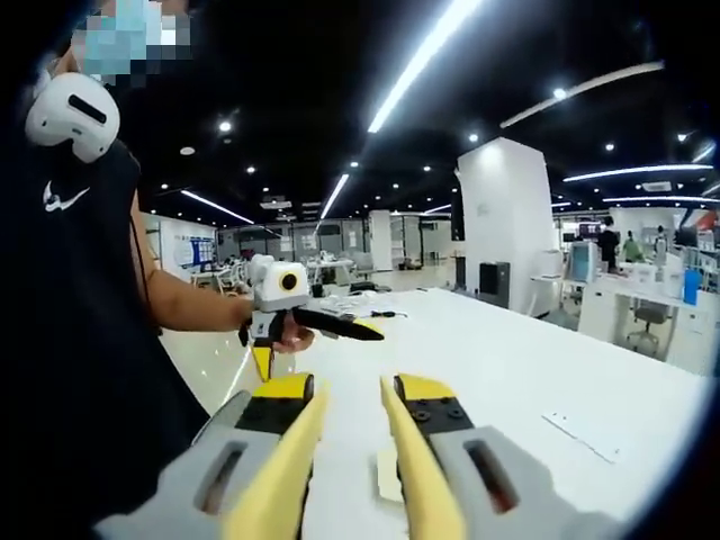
please estimate depth for the point at (374,303)
(1) 3.38 m (2) 1.61 m (3) 7.11 m (4) 14.95 m
2
Tell me how far into the scene the point at (338,144) sits, measured from the camera.
(1) 5.43 m (2) 3.11 m (3) 1.78 m
2
Quick one: depth of the point at (388,135)?
(1) 0.80 m (2) 1.52 m (3) 2.89 m
3
Please determine how far apart the point at (374,303) and the point at (433,203) are.
(1) 4.46 m (2) 2.13 m
1
